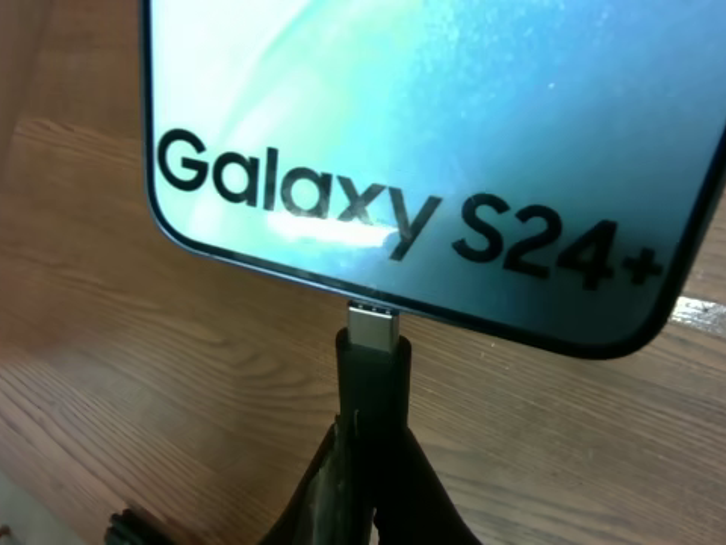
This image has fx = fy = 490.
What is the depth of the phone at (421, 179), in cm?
6.4
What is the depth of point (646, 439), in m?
0.32
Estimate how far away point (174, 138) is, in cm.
6.9
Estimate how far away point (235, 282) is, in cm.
47.9
